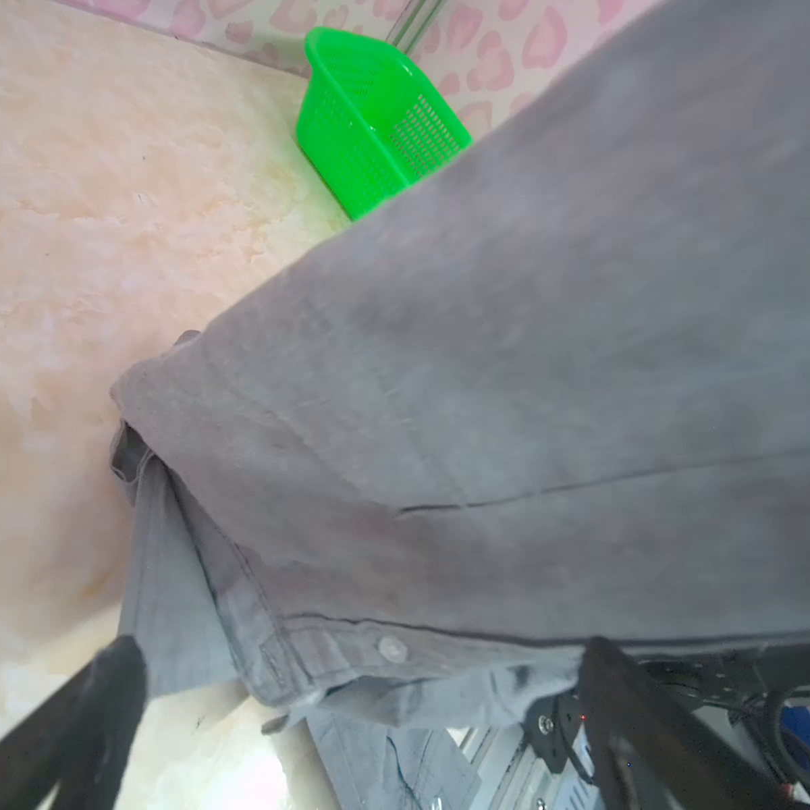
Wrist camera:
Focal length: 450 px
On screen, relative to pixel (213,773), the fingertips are higher.
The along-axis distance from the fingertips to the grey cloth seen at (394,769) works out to 112 millimetres.
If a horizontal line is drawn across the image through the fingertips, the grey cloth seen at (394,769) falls below it.
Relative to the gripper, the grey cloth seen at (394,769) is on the right.
